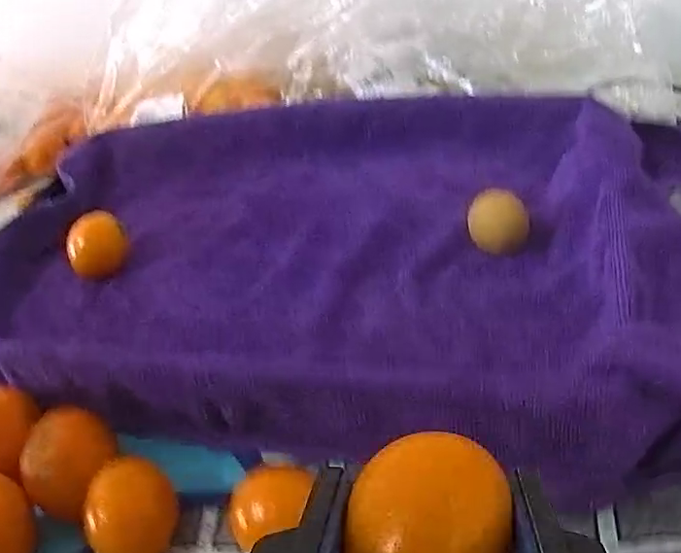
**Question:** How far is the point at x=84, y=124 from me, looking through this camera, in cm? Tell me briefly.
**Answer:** About 47.2 centimeters from the camera.

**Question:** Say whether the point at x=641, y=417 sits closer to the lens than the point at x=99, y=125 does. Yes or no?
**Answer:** yes

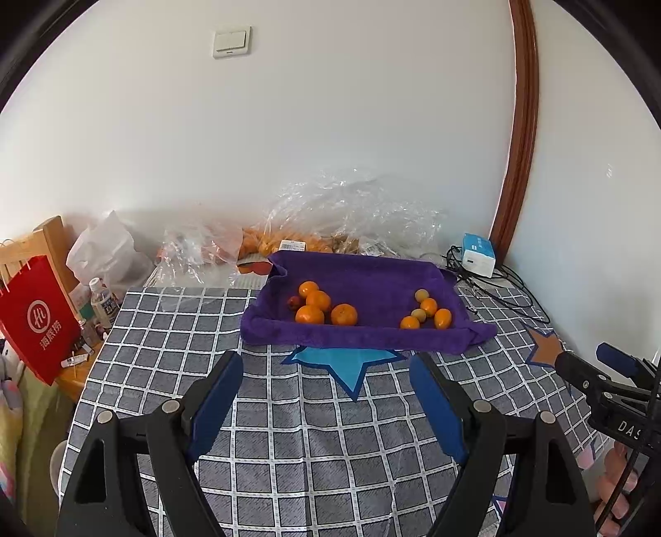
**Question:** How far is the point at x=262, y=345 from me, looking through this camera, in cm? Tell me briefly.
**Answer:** About 35.1 centimeters from the camera.

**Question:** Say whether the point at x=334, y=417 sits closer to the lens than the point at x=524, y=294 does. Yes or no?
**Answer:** yes

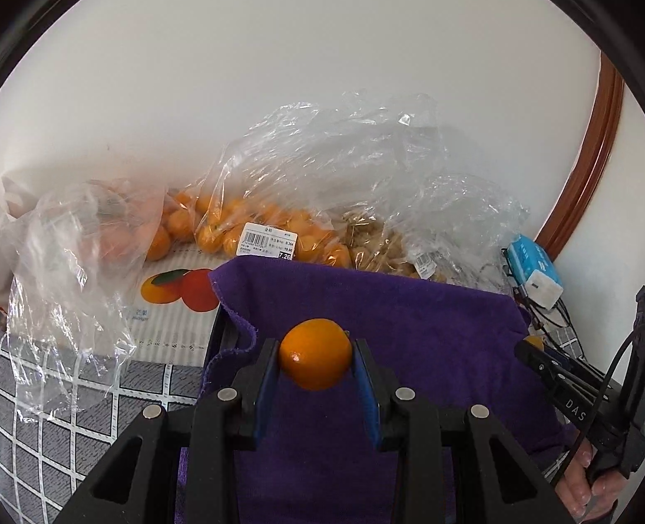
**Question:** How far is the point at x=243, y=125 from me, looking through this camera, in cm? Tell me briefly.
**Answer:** About 26.4 centimeters from the camera.

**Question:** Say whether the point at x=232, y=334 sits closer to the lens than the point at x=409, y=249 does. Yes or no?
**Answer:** yes

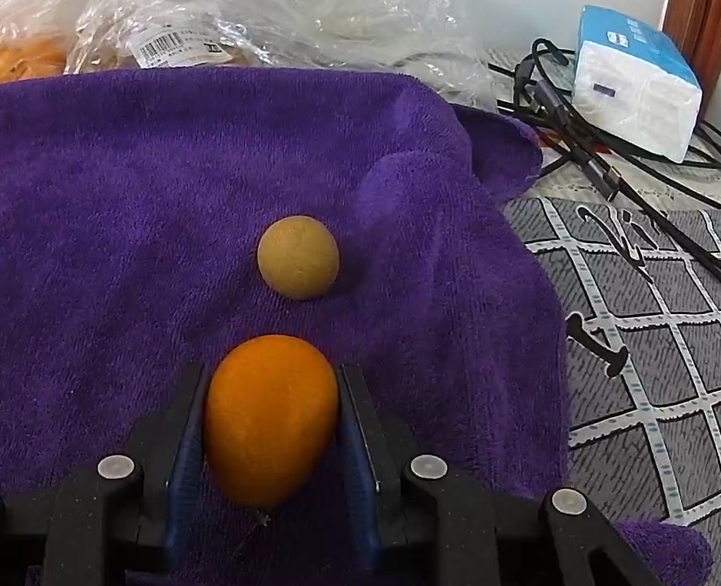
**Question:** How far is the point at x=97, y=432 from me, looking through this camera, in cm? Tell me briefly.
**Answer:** About 11.7 centimeters from the camera.

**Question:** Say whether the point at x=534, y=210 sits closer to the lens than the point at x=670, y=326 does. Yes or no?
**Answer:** no

